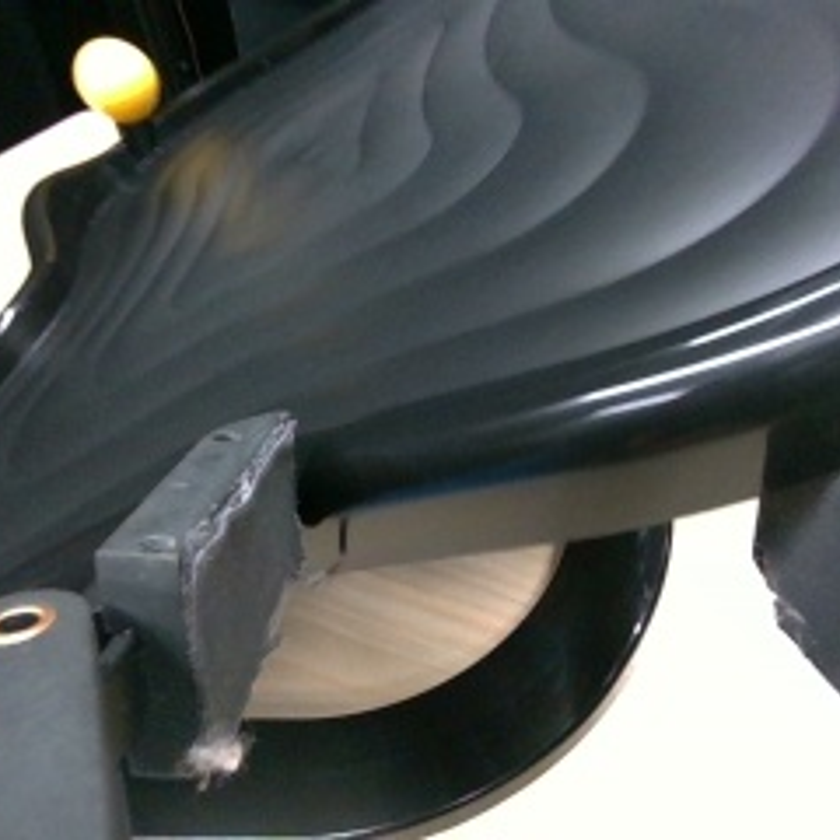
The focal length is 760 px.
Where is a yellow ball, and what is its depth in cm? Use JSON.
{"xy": [117, 82], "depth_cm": 28.9}
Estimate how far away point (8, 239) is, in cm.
49.2
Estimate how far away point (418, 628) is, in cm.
28.1
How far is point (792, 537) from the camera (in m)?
0.091
